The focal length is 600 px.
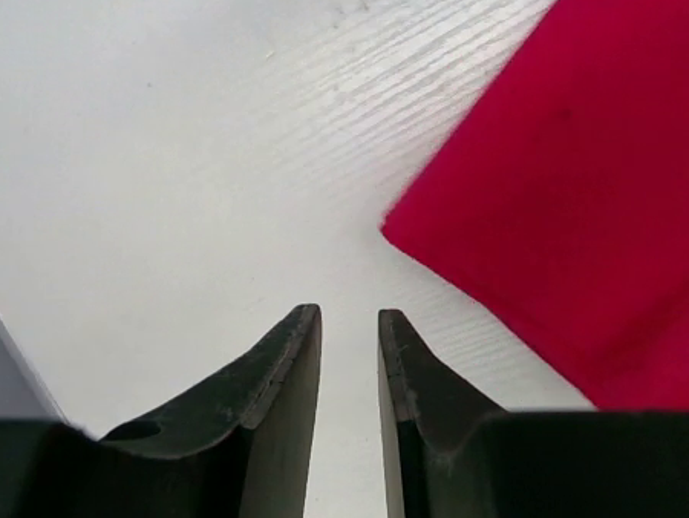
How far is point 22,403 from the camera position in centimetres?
34.0

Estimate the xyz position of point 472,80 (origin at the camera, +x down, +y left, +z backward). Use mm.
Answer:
(-65, -47, -215)

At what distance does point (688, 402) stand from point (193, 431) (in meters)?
0.21

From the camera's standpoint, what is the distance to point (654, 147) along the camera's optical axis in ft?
0.66

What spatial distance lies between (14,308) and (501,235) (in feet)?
0.81

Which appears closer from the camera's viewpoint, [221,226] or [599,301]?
[599,301]

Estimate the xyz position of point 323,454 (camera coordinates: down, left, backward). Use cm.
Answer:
(9.1, 0.9, -28.1)

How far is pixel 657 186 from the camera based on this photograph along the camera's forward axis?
205 mm

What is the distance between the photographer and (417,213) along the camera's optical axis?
9.22 inches

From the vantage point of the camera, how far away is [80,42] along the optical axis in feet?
0.85

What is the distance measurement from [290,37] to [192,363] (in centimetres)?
15.6

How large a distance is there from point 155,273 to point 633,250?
20.4 centimetres

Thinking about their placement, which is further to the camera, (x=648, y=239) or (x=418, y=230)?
(x=418, y=230)

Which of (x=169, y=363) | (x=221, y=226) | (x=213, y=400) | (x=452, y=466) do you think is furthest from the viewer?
(x=169, y=363)

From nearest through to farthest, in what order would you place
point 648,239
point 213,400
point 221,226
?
1. point 213,400
2. point 648,239
3. point 221,226

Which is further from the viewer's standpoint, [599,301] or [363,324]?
[363,324]

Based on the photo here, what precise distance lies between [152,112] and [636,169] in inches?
7.64

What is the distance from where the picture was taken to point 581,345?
229mm

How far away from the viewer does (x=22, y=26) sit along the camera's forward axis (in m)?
0.26

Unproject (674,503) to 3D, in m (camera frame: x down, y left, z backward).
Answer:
(0.013, -0.018, -0.032)

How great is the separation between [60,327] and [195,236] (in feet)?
0.32

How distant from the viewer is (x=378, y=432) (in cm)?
26.9

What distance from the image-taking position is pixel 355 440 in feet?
0.90
